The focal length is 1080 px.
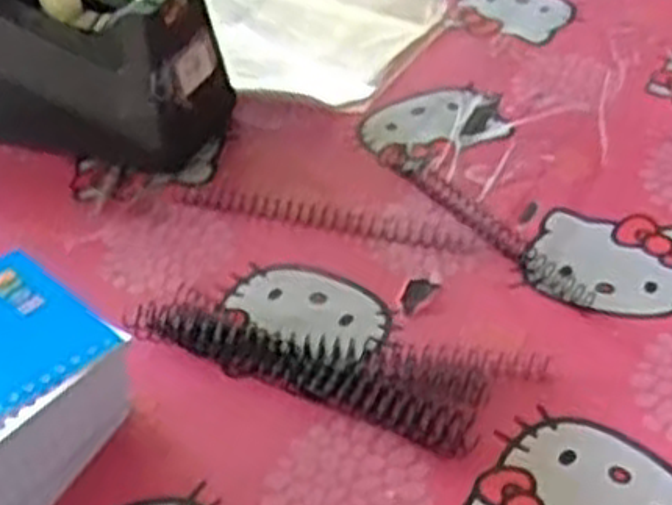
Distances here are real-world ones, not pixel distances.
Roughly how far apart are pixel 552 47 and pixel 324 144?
0.178 m

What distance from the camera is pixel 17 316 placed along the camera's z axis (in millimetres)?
413

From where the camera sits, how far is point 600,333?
1.537 feet

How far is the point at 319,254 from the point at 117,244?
10.3cm

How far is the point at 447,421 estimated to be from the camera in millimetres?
427

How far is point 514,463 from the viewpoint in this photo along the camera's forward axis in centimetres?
41.8

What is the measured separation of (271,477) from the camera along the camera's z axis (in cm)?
41.6

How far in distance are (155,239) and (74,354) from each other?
0.152 m

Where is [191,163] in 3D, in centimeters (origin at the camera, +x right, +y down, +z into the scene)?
(-7.9, -4.9, 58.7)

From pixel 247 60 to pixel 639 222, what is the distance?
29.5 centimetres

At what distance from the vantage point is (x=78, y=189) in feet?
1.900

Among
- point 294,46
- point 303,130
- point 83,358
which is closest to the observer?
point 83,358

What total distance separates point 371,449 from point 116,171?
237 millimetres

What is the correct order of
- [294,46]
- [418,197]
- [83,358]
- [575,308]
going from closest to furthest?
[83,358], [575,308], [418,197], [294,46]

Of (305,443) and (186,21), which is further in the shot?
(186,21)

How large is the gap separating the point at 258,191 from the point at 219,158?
49 mm

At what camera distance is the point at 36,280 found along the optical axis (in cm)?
42.9

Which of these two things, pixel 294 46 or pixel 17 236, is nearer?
pixel 17 236

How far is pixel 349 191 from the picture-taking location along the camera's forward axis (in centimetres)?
55.2

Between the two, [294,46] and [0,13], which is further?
[294,46]

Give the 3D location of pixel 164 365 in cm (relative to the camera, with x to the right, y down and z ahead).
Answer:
(-7.3, 4.8, 46.2)

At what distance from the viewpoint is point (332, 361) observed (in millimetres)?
448

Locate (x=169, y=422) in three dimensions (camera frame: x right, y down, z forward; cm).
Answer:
(-6.8, 6.9, 44.2)
